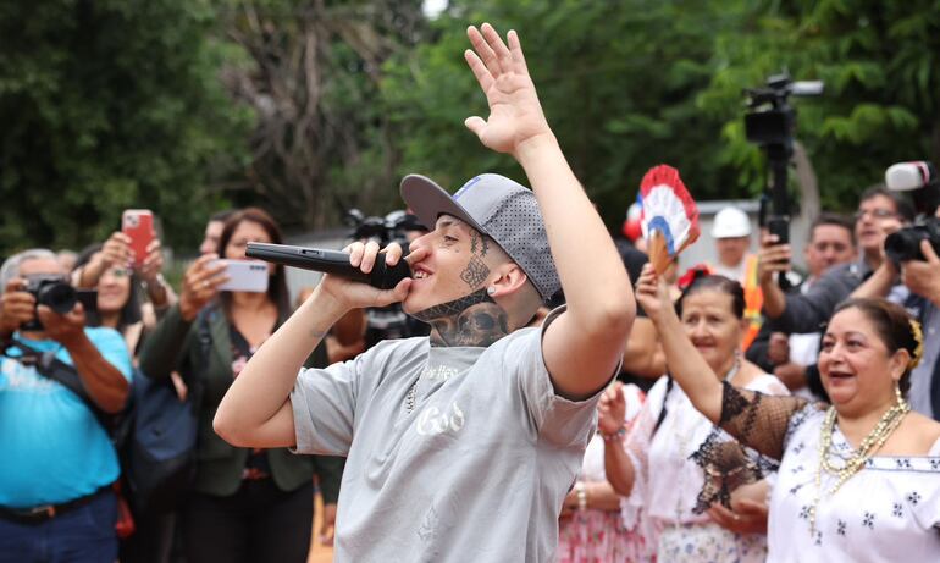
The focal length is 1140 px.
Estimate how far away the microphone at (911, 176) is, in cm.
425.0
